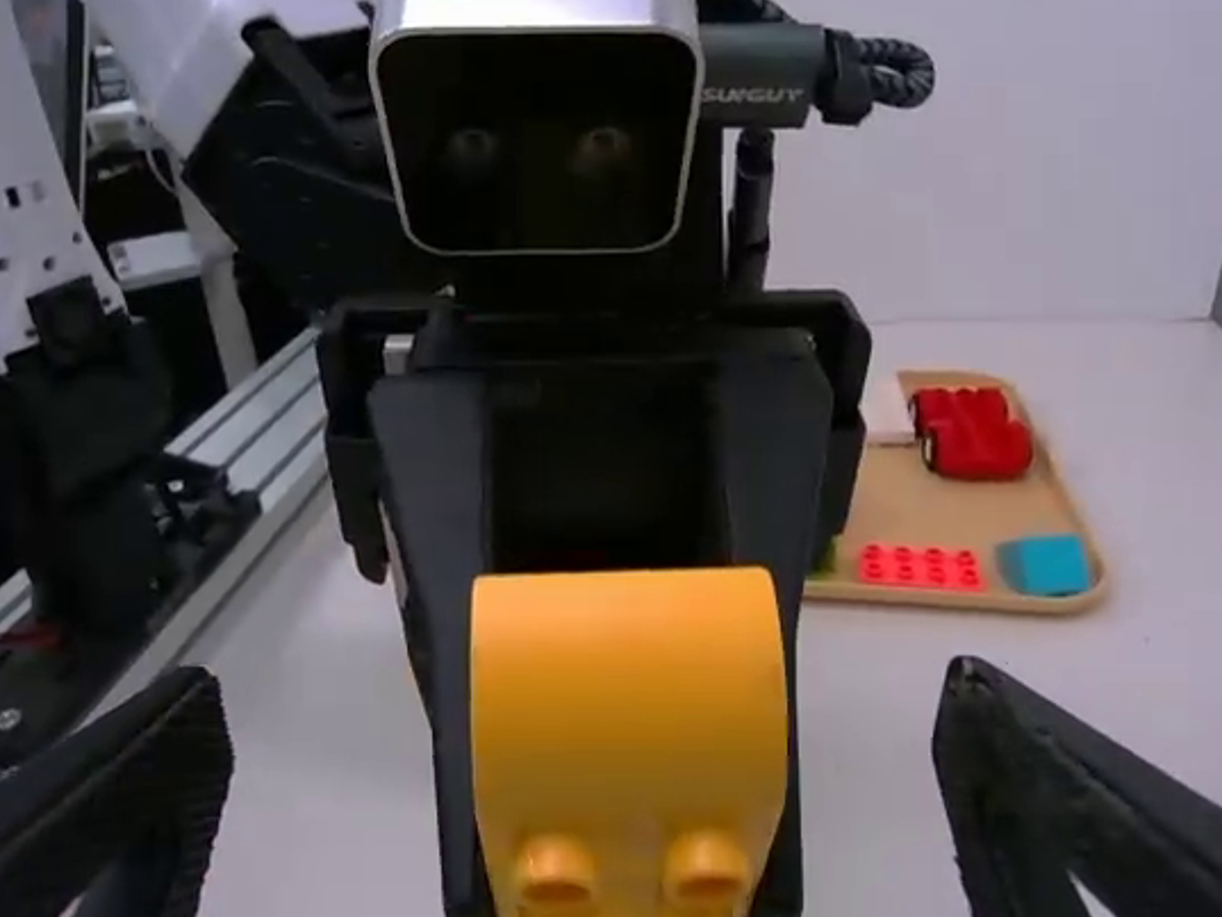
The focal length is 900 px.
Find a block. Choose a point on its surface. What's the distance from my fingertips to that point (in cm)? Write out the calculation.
Where the fingertips would meet: at (578, 711), depth ≈ 9.5 cm
Block: at (631, 717), depth ≈ 8.6 cm
Ahead = object depth − fingertip depth = 8.6 − 9.5 = -0.9 cm
Right of the fingertips ≈ 0.5 cm
Down from the fingertips ≈ -0.3 cm
Distance = √(ahead² + right² + down²) = √((-0.9)² + 0.5² + (-0.3)²) = 1.1 cm
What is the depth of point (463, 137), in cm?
12.1
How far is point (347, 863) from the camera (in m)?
0.364
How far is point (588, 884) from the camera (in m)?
0.088
